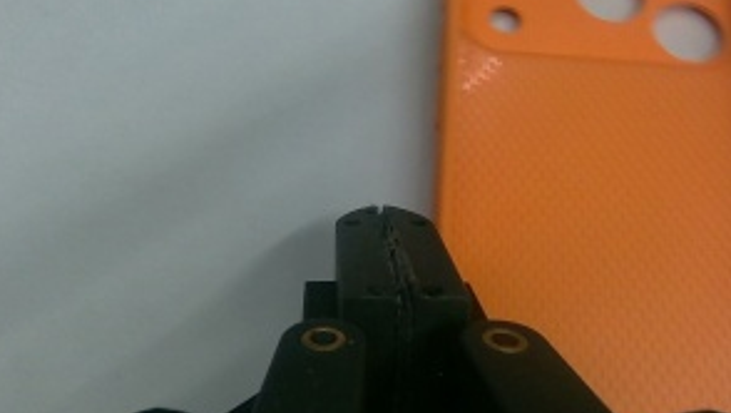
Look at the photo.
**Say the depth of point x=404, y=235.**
Approximately 91mm.

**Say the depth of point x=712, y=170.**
Approximately 127mm.

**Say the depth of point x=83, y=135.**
Approximately 126mm.

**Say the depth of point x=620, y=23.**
Approximately 140mm.

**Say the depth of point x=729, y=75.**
Approximately 136mm.

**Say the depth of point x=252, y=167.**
Approximately 124mm.

